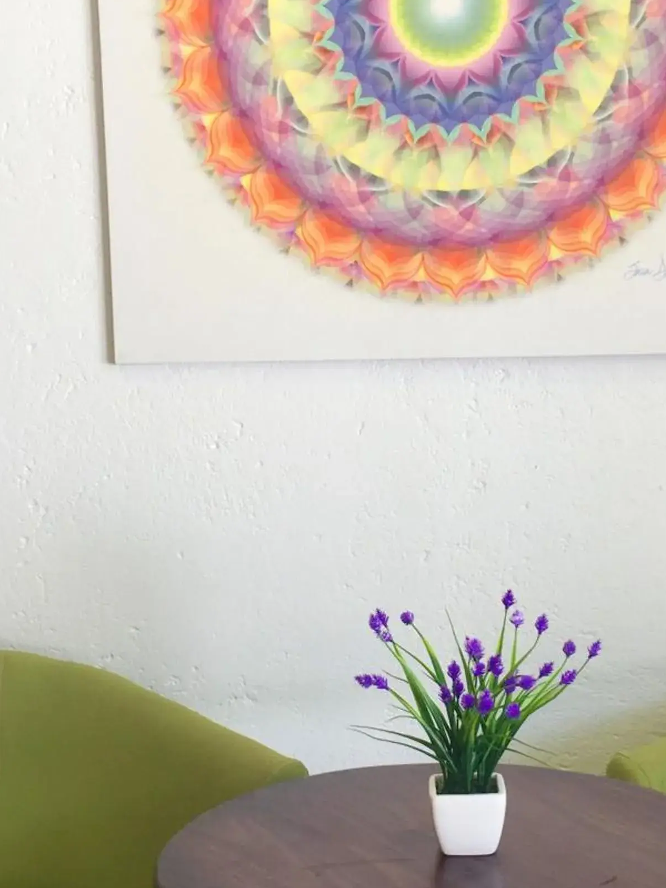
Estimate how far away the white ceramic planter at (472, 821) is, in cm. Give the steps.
Endpoints: (494, 774), (494, 854)
True size ~ 9.6 cm
Size in the image = 854 - 774 = 80 px
Focal length ~ 1450 px
Distance = focal length * true size / size in the image = 1450 * 9.6 / 80 = 174.0 cm
